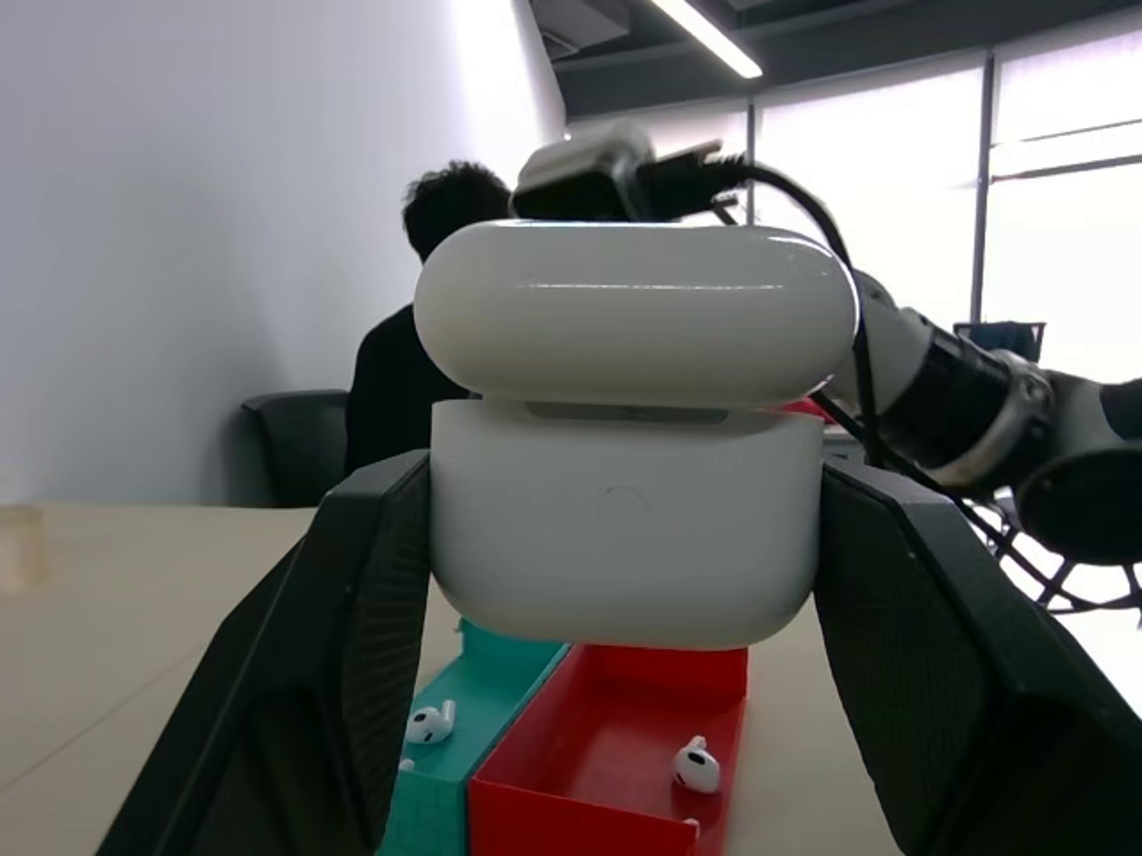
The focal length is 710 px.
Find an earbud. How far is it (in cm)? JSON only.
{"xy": [696, 767], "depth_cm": 26.8}
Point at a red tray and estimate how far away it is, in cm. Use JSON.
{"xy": [577, 783], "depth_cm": 27.9}
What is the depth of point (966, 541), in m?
0.069
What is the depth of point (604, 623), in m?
0.088
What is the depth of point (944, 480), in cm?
32.1
